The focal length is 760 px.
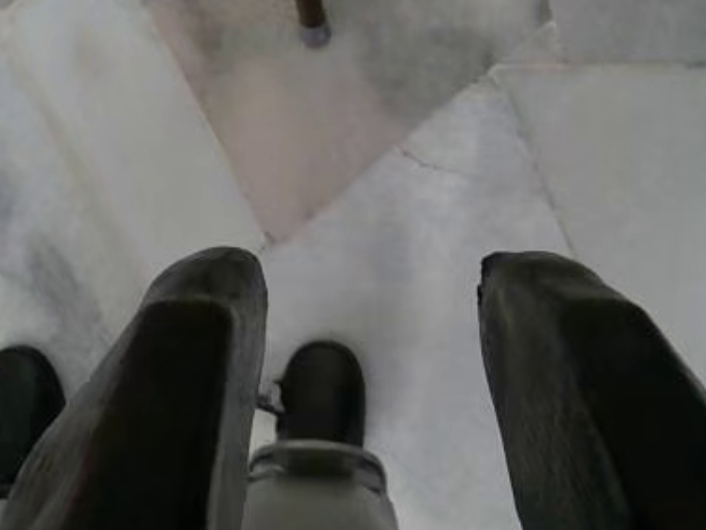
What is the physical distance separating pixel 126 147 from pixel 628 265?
1.431 feet

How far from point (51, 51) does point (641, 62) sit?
0.503 m

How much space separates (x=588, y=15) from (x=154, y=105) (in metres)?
0.375

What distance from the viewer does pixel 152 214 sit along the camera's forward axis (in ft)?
2.104

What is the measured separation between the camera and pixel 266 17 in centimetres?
63.0

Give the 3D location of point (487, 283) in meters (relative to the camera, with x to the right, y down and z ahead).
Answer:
(0.018, 0.002, 0.100)

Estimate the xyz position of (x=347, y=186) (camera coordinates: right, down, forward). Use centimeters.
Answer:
(-0.5, -6.6, 63.5)

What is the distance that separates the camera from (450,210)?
63.4cm

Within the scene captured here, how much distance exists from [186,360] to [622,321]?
4.2cm

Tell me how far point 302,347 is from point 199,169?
0.175 m

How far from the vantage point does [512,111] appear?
62.9cm

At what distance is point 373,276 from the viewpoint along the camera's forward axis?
638 millimetres

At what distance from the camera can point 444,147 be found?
63.2 centimetres

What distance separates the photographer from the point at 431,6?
627 millimetres

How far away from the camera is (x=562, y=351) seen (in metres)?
0.072

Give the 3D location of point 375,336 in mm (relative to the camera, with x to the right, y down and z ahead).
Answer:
(18, 60, 640)

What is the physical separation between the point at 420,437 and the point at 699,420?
23.41 inches

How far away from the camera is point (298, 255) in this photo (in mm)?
639
